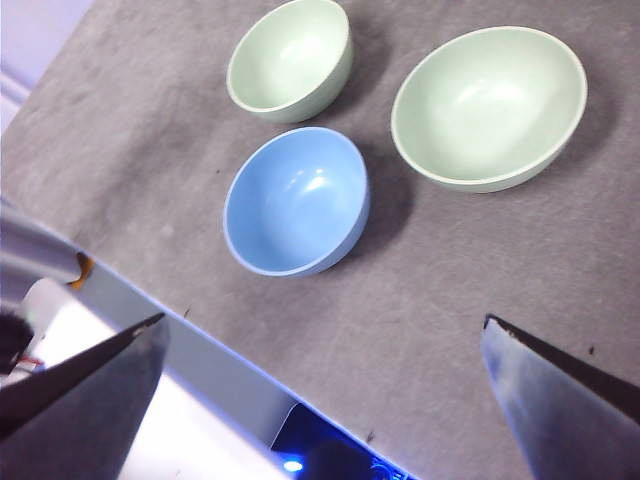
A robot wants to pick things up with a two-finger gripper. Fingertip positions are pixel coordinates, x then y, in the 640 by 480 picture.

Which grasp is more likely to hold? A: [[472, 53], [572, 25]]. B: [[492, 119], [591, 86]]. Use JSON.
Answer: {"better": "B", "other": "finger_hits_object"}

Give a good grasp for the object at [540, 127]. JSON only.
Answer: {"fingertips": [[488, 125], [597, 94]]}

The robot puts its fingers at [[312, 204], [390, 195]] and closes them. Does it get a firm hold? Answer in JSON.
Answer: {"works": true}

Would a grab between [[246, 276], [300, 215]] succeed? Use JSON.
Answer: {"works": true}

